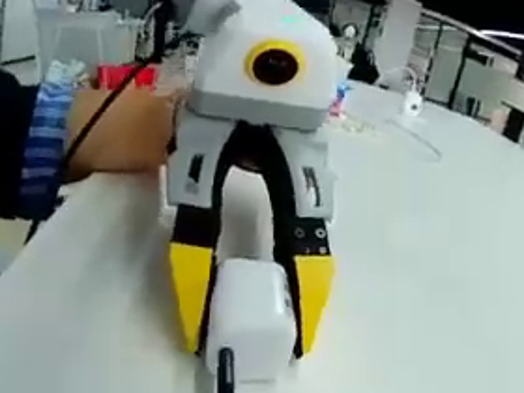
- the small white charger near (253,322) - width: 3.6 centimetres
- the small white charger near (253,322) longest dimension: 5.6 centimetres
